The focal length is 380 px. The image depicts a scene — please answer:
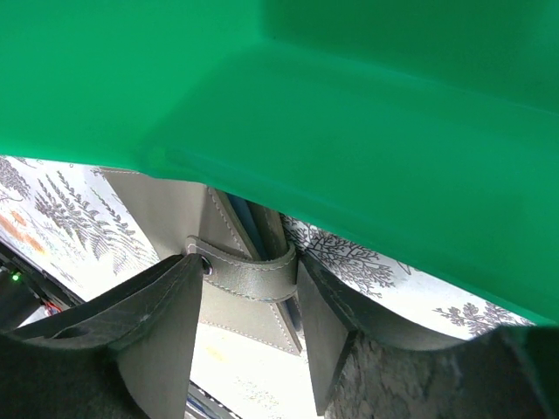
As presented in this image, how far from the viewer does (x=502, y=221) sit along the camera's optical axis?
0.07 m

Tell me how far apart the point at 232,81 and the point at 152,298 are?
2.24 inches

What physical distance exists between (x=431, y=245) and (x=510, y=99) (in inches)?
1.45

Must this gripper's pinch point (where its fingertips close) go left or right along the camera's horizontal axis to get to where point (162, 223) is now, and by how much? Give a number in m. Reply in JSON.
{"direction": "left", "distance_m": 0.038}

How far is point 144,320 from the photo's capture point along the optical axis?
78 mm

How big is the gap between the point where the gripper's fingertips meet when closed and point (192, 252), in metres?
0.03

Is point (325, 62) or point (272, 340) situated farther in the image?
point (272, 340)

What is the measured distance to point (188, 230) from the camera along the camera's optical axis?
14.9 cm

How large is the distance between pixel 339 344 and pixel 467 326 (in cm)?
6.9

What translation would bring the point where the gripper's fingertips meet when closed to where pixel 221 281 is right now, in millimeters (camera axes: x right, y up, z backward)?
(-12, -9, -1)

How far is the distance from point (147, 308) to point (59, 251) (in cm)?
29.0

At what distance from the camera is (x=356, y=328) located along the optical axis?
7.7 centimetres

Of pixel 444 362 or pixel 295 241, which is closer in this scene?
pixel 444 362

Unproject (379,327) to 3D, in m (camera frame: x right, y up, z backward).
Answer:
(0.020, -0.024, -0.078)

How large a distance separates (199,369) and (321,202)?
1.037ft

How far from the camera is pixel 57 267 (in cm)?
36.5

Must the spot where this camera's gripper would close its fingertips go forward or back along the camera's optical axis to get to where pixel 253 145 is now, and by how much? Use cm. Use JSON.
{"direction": "back", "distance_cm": 6.9}

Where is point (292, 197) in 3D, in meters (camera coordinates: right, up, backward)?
(0.002, 0.002, -0.073)

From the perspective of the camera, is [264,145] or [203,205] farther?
[203,205]

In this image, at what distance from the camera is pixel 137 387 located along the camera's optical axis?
6.5 cm

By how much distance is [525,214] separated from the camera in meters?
0.07

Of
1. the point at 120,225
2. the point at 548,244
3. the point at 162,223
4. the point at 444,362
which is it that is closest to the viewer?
the point at 444,362

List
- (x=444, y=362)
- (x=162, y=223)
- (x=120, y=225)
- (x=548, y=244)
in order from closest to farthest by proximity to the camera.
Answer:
(x=444, y=362), (x=548, y=244), (x=162, y=223), (x=120, y=225)

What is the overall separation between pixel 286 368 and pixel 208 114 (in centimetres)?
19.1

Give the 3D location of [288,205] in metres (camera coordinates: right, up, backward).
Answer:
(0.002, 0.001, -0.073)

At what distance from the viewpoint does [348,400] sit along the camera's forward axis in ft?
0.24

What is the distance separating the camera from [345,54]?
0.296 ft
